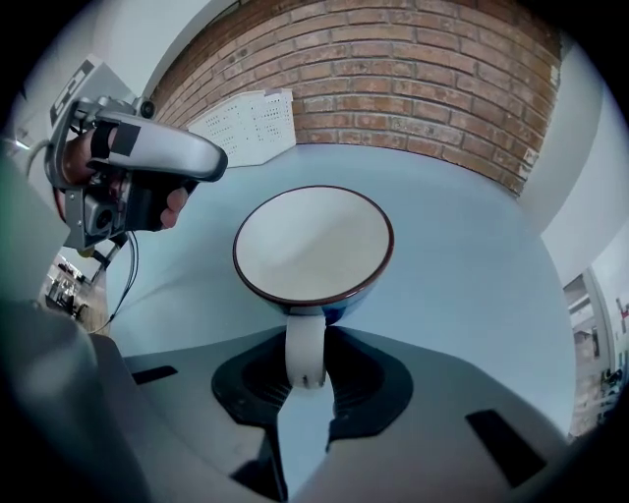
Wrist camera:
In terms of depth, which comes first from the camera: pixel (242,210) or pixel (200,189)?
[A] pixel (242,210)
[B] pixel (200,189)
-> [A] pixel (242,210)
In terms of depth, which comes first from the camera: pixel (304,119) or pixel (322,182)?
[A] pixel (304,119)
[B] pixel (322,182)
-> [B] pixel (322,182)
In terms of depth, which comes first from the camera: pixel (378,165) or pixel (212,257)?
[A] pixel (212,257)
[B] pixel (378,165)
-> [A] pixel (212,257)
How far back from the lens is pixel (421,185)?
[A] 27.0 cm
[B] 6.9 cm
[C] 13.6 cm
-> [A] 27.0 cm
